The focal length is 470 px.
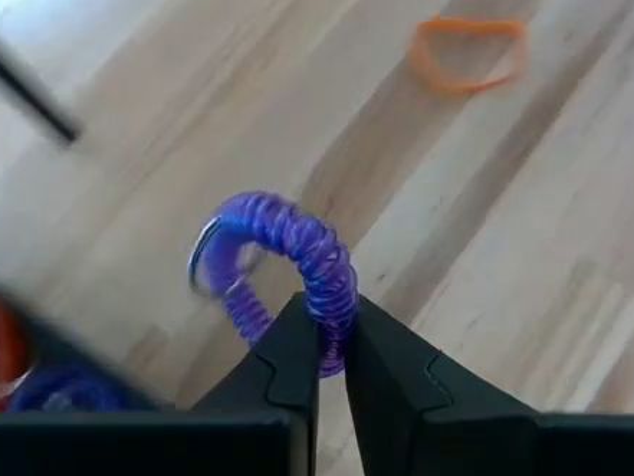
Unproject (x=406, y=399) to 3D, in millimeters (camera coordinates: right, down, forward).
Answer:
(11, 21, 62)

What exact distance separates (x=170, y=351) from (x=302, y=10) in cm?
20.6

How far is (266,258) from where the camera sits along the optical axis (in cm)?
23.8

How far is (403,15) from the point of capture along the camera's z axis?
27.6 centimetres

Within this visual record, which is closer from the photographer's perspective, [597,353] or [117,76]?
[597,353]

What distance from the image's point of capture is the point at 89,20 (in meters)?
0.27

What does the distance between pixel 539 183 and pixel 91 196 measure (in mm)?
239

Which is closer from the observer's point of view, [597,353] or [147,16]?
[597,353]

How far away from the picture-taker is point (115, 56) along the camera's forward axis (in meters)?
0.26

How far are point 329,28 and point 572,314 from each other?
0.664 ft

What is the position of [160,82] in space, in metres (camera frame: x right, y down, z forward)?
(-0.089, -0.088, 0.258)

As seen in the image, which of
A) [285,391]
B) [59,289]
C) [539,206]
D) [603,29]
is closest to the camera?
[285,391]

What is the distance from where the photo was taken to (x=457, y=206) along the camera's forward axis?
25.0cm

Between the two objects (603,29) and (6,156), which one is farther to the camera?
(603,29)

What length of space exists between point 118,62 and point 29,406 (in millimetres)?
188

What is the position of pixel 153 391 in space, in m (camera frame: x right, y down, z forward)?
(-0.079, 0.074, 0.219)

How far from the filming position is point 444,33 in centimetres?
27.4

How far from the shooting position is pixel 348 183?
0.820 feet

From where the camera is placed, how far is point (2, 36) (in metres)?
0.26

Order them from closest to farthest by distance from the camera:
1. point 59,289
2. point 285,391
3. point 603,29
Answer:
1. point 285,391
2. point 59,289
3. point 603,29

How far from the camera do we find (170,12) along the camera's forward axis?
26.9 cm

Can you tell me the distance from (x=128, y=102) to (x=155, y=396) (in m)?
0.16

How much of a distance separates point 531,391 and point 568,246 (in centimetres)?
7.6
